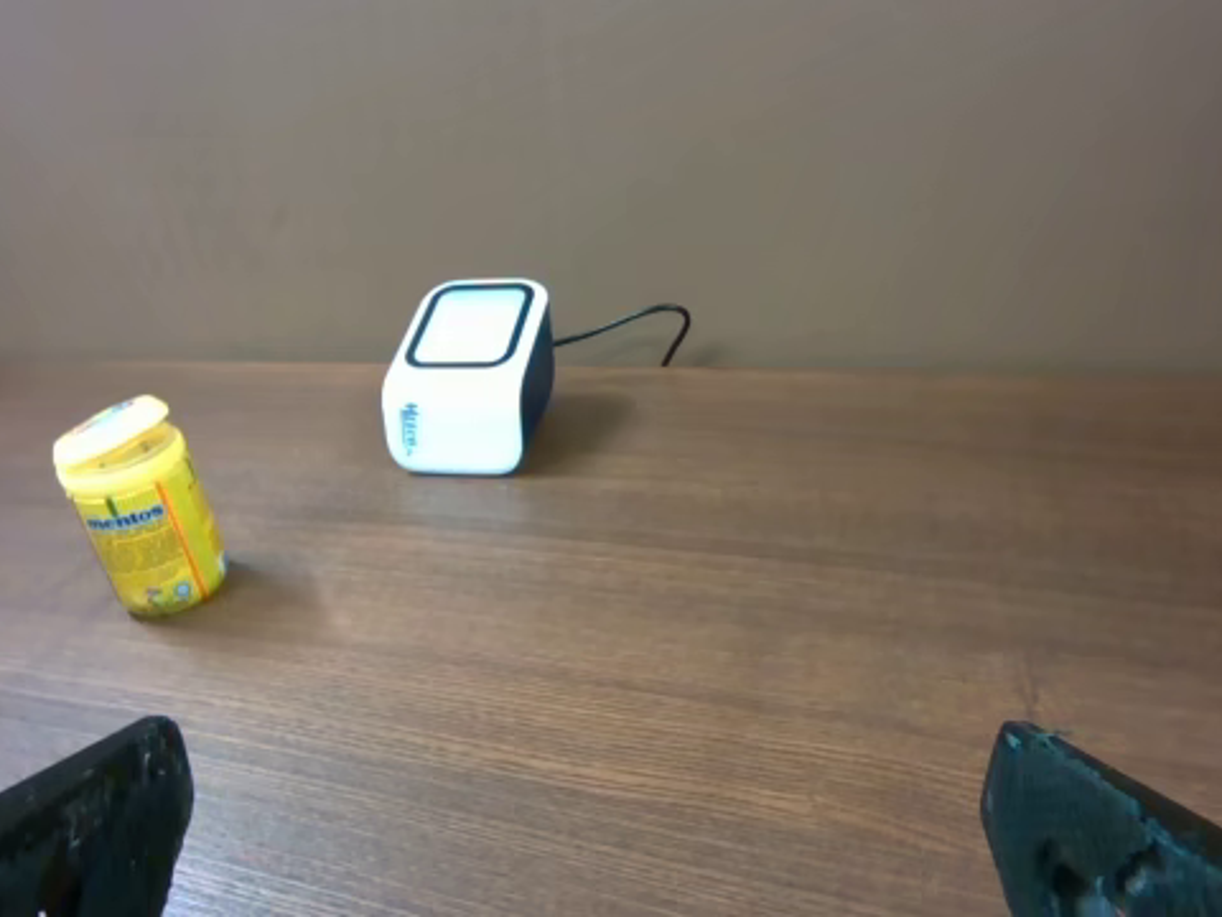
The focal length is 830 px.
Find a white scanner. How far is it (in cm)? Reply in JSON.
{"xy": [469, 383], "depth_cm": 49.6}
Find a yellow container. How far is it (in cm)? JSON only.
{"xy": [128, 480], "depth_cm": 38.3}
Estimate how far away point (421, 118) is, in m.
0.60
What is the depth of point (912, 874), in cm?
26.1
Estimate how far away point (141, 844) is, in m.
0.09
